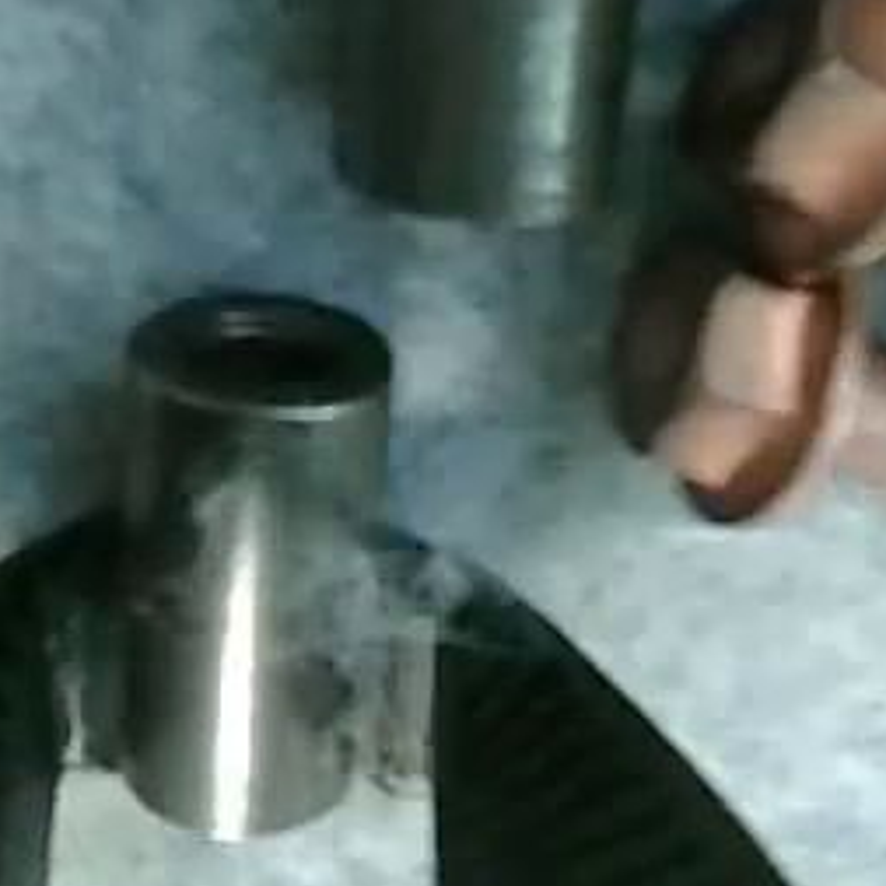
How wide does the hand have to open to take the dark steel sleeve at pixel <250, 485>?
around 16 mm
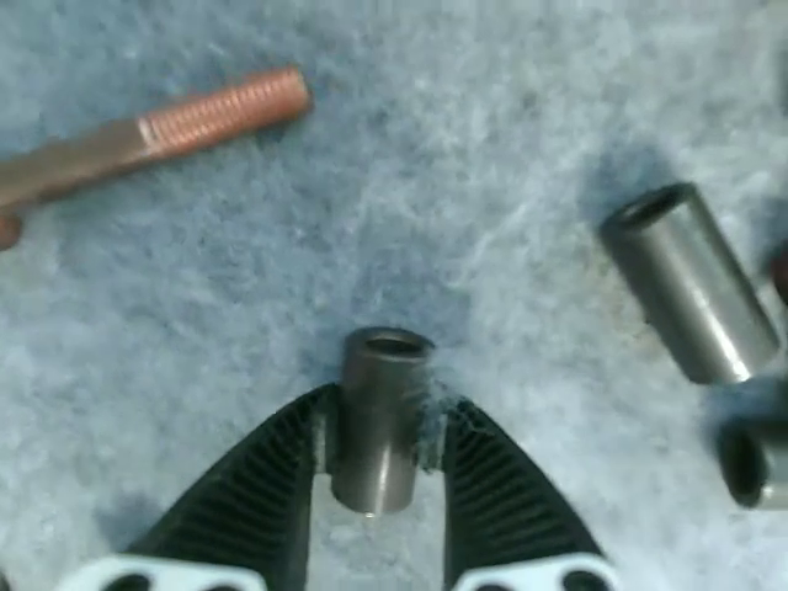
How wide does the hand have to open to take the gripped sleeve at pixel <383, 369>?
around 17 mm
